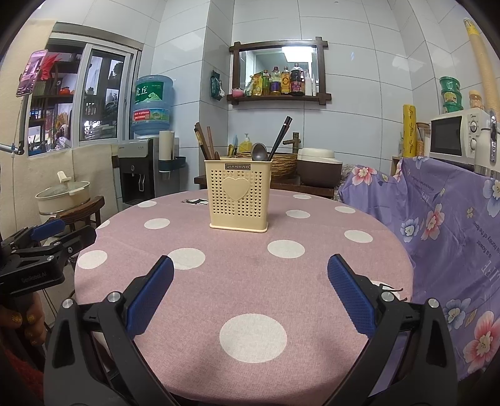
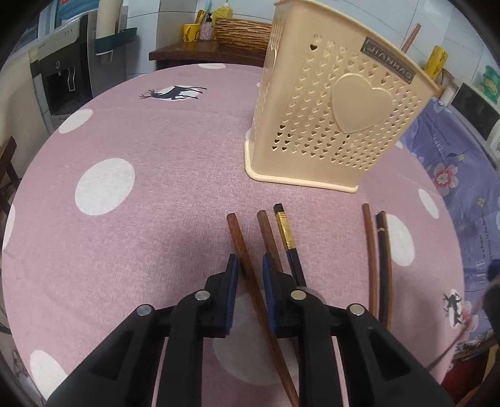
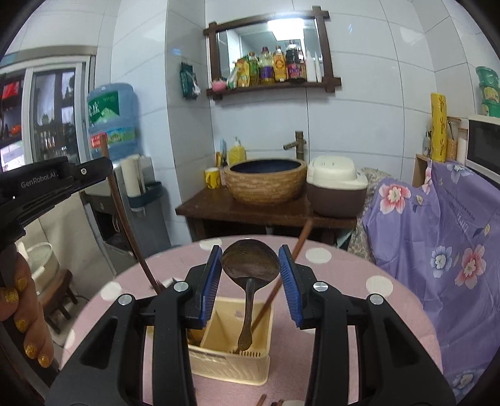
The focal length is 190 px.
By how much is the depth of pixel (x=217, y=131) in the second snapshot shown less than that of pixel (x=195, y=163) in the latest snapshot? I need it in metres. 0.807 m.
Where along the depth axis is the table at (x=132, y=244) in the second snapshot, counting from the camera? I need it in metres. 0.120 m.
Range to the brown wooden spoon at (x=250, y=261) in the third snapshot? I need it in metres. 0.113 m.
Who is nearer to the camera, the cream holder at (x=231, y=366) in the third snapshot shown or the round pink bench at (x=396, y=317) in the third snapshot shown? The round pink bench.
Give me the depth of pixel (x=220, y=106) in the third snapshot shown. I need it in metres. 1.079 m.
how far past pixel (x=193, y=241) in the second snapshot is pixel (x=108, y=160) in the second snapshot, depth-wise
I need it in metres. 0.023 m.
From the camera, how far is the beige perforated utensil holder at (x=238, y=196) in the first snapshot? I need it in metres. 0.403 m.
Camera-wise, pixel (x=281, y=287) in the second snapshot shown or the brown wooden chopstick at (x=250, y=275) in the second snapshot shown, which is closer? Pixel (x=281, y=287) in the second snapshot shown.
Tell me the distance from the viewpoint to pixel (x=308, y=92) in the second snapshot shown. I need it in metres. 0.104 m.
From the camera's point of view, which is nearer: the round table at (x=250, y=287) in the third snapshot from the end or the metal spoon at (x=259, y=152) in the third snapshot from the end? The round table.
